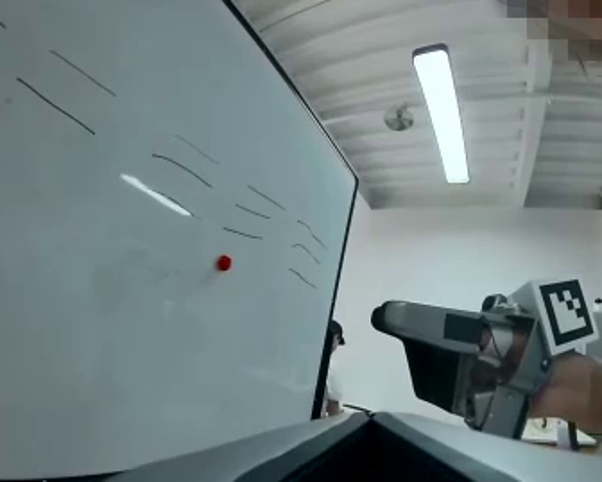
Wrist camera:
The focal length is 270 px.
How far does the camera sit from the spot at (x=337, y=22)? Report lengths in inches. About 60.1 inches
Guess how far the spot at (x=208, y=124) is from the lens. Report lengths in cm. About 50.4 centimetres
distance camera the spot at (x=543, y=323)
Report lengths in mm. About 153 millimetres
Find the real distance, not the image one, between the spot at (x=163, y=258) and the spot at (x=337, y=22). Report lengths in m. About 1.866 metres
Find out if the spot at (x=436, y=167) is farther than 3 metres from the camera No
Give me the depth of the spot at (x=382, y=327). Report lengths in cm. About 20.7 centimetres
